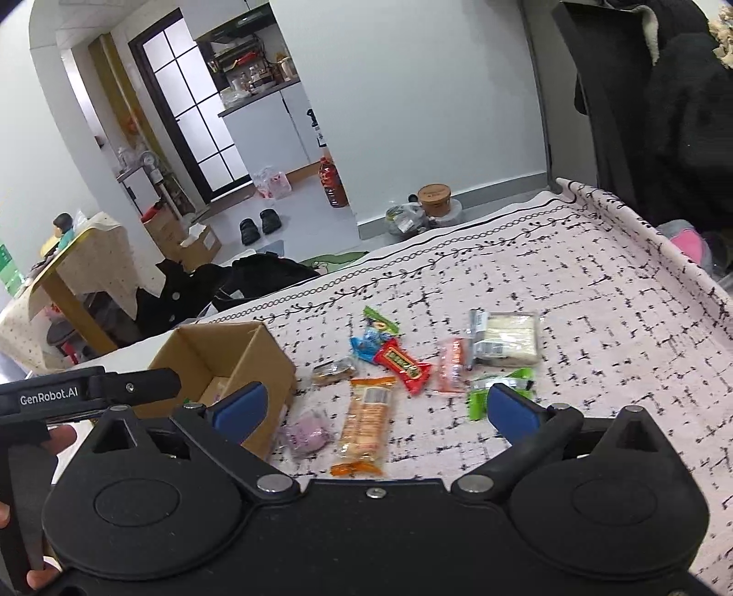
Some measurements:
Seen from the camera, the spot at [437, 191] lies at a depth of 1305 mm.
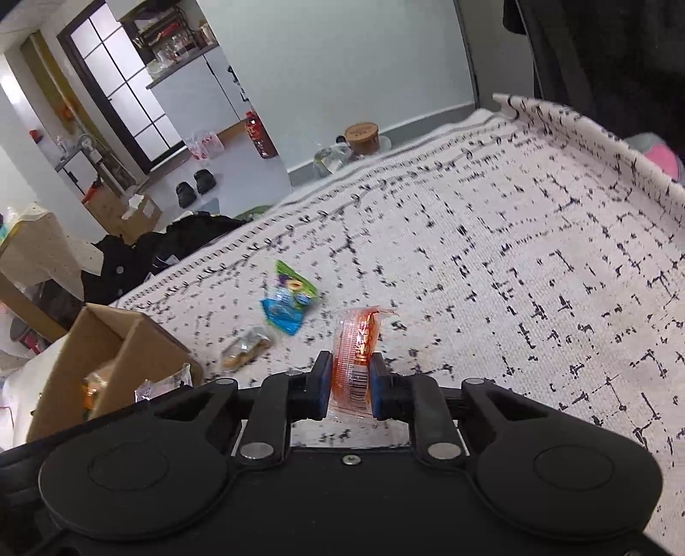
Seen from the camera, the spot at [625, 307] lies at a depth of 171 mm.
